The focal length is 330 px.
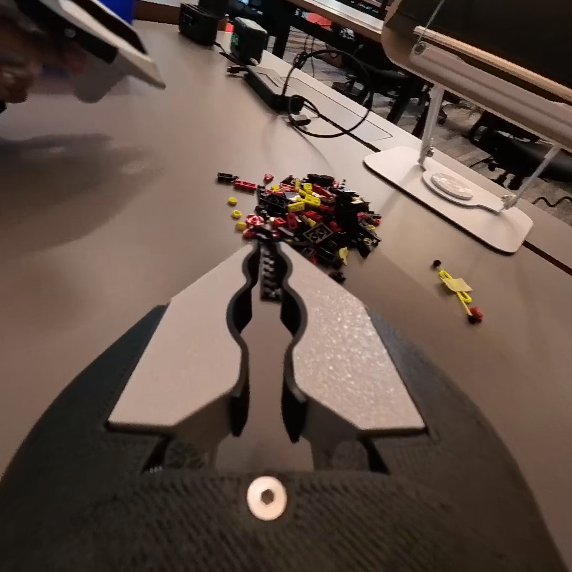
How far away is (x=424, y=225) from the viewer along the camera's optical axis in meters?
0.386

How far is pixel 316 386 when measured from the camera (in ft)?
0.241

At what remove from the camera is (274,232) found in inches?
11.18

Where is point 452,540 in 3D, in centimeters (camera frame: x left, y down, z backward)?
(-2.3, 3.5, -4.9)

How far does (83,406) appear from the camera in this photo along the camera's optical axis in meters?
0.066

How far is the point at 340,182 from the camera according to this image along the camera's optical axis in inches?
15.67

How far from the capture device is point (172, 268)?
227 mm

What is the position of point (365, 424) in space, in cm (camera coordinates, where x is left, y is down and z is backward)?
(-1.5, 2.7, -6.7)

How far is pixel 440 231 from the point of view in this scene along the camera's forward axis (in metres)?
0.387

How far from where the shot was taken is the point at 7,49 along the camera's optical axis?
20.6 cm

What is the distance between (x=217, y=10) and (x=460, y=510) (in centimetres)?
84.4

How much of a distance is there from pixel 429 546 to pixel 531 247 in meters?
0.493

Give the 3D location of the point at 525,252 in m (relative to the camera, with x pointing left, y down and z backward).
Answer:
(-0.292, -0.043, -0.417)

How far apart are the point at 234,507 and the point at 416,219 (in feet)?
1.291

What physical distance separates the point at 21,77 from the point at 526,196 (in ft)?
11.091

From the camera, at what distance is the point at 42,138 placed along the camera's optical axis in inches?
10.99

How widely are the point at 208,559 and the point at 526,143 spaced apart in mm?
2581
